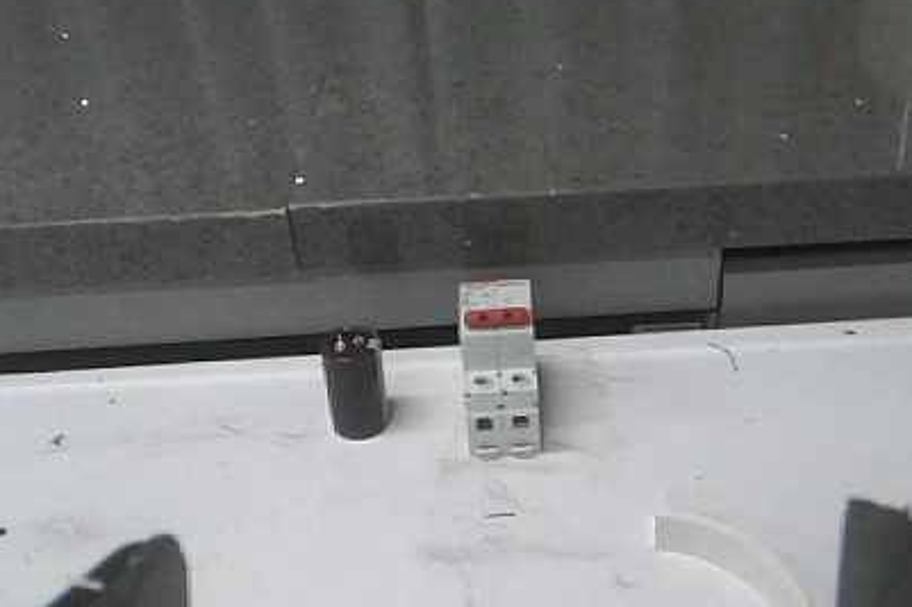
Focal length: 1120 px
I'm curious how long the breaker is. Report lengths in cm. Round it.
8 cm
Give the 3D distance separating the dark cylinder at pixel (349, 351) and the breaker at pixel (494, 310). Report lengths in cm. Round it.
7 cm
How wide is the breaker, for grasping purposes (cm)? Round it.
3 cm
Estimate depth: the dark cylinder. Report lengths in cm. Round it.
54 cm
